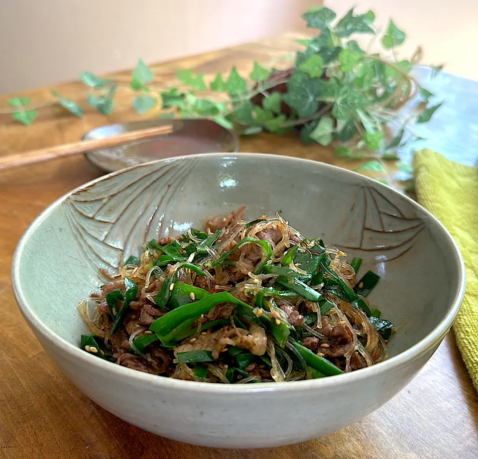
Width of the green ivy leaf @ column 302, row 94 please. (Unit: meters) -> approximately 0.034 metres
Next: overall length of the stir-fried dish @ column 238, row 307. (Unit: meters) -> approximately 0.137 metres
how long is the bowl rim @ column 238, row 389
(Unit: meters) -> approximately 0.173 metres
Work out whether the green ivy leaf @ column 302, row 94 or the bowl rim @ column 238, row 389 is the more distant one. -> the green ivy leaf
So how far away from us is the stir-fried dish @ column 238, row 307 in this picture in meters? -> approximately 0.317 metres
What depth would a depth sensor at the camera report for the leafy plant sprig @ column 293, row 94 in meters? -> approximately 0.529 metres
